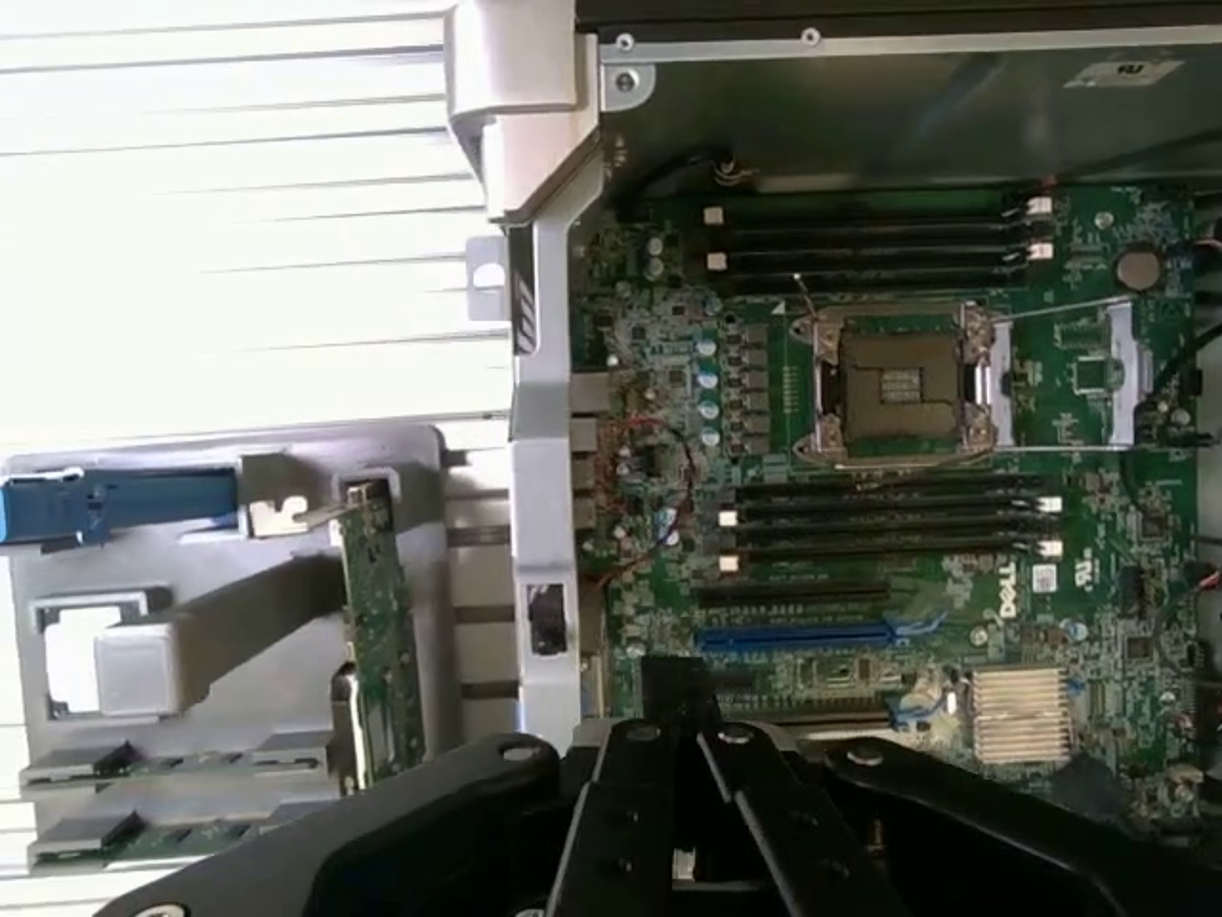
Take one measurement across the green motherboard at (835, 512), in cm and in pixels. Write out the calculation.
True span ≈ 29.2 cm
Edge pixels: (594, 517), (1195, 507)
Span in pixels = √((1195 − 594)² + (517 − 507)²) = 601 px
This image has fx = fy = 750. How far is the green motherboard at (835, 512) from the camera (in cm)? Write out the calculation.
Depth = focal length × true span / span in pixels = 750 × 29.2 / 601 = 36.4 cm
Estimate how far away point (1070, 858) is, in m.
0.080
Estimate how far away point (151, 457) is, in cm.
36.8
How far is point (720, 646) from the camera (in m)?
0.357
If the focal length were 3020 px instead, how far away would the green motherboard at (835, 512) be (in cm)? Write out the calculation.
Depth = focal length × true span / span in pixels = 3020 × 29.2 / 601 = 146.7 cm
